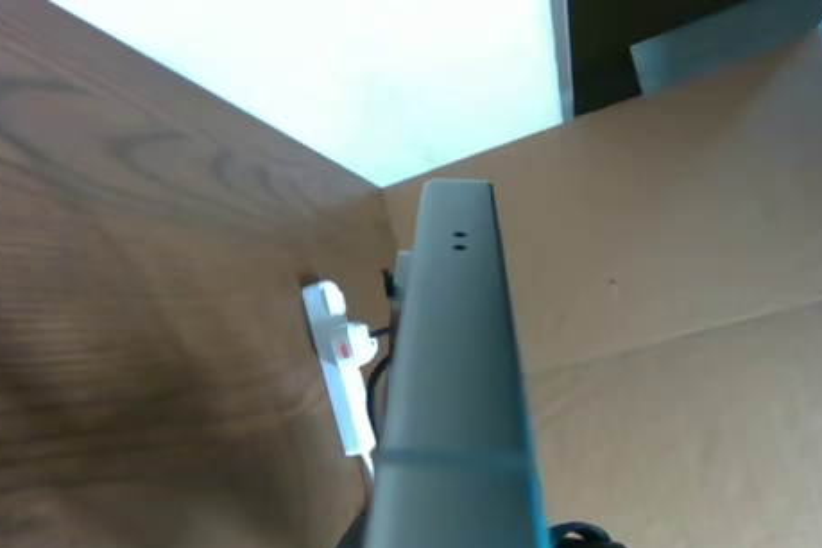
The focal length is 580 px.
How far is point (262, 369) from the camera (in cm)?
56.1
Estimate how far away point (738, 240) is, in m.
0.926
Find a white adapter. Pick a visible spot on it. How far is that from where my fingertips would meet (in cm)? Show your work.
Where the fingertips would meet: at (430, 528), depth: about 9.5 cm
White adapter: at (346, 342), depth: about 65.4 cm
Ahead = object depth - fingertip depth = 65.4 - 9.5 = 55.9 cm
Right of the fingertips: about -10.0 cm
Down from the fingertips: about -1.1 cm
Straight-line distance = sqrt(ahead^2 + right^2 + down^2) = sqrt(55.9^2 + (-10.0)^2 + (-1.1)^2) = 56.8 cm
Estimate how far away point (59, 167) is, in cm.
38.7
